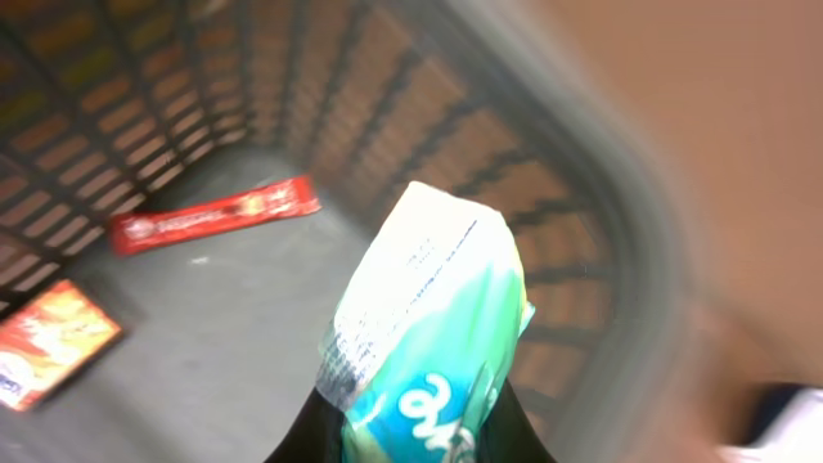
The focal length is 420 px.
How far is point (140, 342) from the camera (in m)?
0.316
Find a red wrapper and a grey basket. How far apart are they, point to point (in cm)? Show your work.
Red wrapper: pixel (284, 199), depth ≈ 36.2 cm
Grey basket: pixel (378, 91), depth ≈ 23.7 cm
Difference across the image ≈ 10.5 cm
Depth difference = 36.2 - 23.7 = 12.5 cm
Distance = √(difference across the image² + depth difference²) = √(10.5² + 12.5²) = 16.3 cm
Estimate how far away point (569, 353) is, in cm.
18.9
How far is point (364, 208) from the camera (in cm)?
35.4
